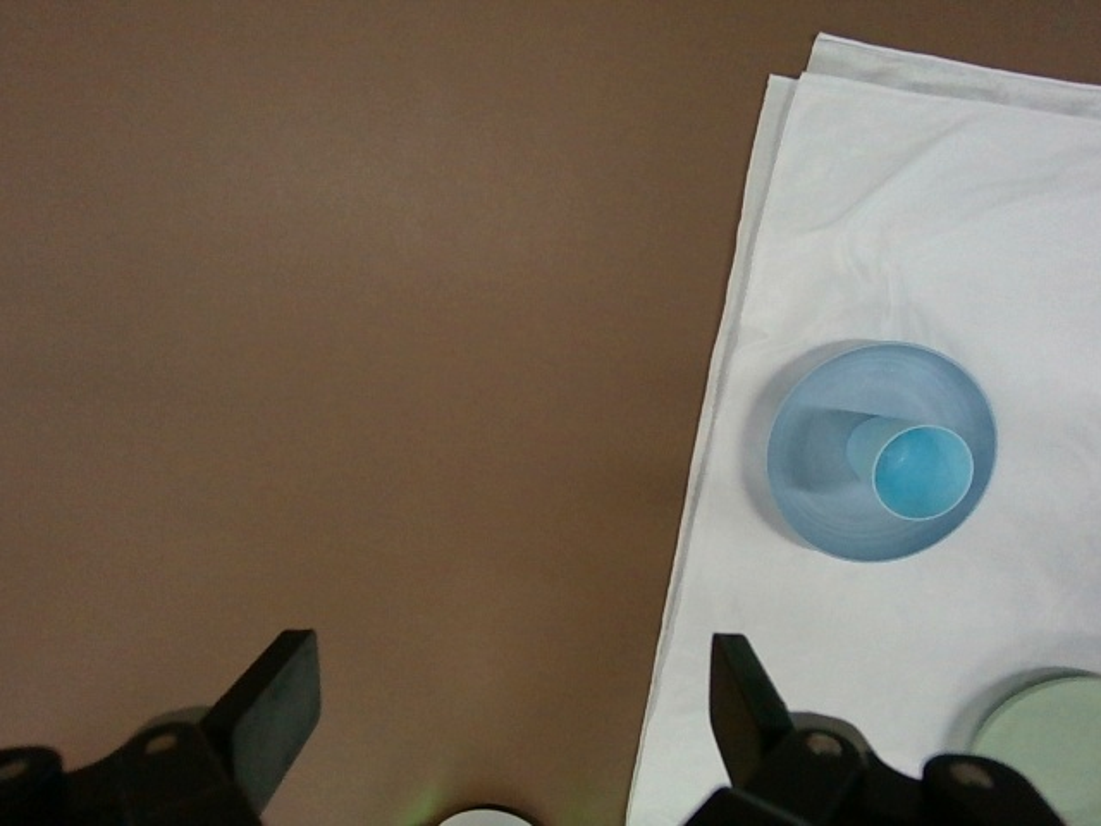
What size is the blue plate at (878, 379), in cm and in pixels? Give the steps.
Real size ≈ 19.7 cm
Edges: (768, 451), (995, 451)
Size in pixels = 995 − 768 = 227 px
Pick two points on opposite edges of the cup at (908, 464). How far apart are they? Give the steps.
Real size ≈ 7.8 cm
Edges: (899, 516), (916, 421)
Size in pixels = √((916 − 899)² + (516 − 421)²) = 97 px
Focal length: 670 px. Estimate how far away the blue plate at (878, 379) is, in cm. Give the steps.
Distance = focal length × real size / size in pixels = 670 × 19.7 / 227 = 58.1 cm
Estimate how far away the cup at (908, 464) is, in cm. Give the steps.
Distance = focal length × real size / size in pixels = 670 × 7.8 / 97 = 53.9 cm
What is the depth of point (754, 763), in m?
0.12
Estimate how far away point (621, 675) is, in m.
0.66
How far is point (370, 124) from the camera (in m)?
0.57
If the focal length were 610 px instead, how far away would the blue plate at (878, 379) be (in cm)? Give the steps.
Distance = focal length × real size / size in pixels = 610 × 19.7 / 227 = 52.9 cm
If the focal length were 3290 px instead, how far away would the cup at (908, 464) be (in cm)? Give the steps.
Distance = focal length × real size / size in pixels = 3290 × 7.8 / 97 = 264.6 cm
